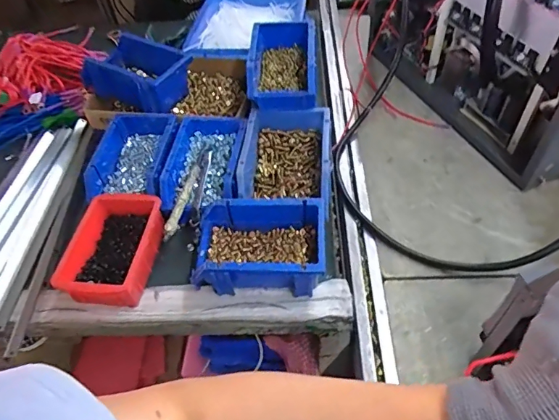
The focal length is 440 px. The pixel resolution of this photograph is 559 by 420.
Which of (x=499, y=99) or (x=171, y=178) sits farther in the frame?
(x=499, y=99)

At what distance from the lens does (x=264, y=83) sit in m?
0.69

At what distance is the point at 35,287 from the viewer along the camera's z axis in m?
0.56

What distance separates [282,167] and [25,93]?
18.96 inches

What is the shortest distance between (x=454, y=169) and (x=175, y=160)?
1.425 feet

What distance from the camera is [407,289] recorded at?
1.863ft

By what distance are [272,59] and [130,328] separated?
0.47m

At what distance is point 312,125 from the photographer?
66.8 cm

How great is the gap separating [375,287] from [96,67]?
560 mm

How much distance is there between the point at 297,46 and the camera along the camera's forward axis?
28.82 inches

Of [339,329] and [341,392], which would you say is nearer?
[341,392]

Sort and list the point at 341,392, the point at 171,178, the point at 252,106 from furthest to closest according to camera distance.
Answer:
1. the point at 252,106
2. the point at 171,178
3. the point at 341,392

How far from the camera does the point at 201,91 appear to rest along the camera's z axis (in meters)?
0.75

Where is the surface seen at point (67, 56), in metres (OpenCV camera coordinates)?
(-0.409, -0.296, 0.841)

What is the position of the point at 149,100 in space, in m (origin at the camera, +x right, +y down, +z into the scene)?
(-0.208, -0.175, 0.700)

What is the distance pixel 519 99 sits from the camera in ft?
2.21

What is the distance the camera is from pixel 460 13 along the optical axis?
0.70m

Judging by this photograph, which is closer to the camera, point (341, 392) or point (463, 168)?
point (341, 392)

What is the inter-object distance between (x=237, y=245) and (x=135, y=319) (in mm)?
154

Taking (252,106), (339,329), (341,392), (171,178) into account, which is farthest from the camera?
(252,106)

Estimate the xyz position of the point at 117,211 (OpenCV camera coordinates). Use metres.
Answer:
(-0.221, 0.002, 0.595)

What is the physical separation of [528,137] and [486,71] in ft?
0.43

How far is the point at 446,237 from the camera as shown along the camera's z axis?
1.995 feet
